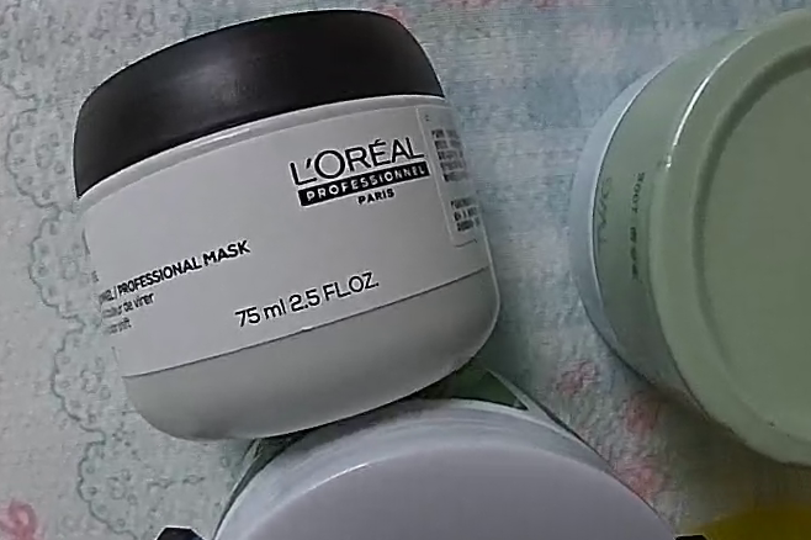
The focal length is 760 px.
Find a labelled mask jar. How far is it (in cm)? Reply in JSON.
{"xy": [282, 221], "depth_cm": 8.0}
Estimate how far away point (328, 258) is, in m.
0.082
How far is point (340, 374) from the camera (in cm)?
8.6
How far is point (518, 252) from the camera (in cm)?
13.1
